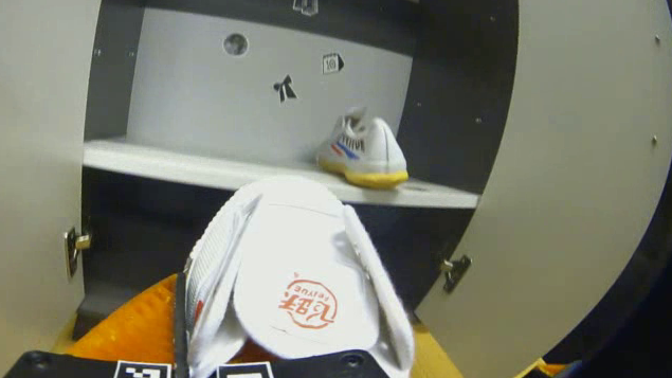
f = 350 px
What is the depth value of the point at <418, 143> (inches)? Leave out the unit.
22.3
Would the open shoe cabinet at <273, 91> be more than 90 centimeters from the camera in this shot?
No.
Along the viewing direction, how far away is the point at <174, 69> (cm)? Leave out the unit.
44.7
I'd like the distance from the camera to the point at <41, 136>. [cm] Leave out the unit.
16.1
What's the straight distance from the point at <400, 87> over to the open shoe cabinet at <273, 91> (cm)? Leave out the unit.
24.2
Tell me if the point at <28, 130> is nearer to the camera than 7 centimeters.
No.
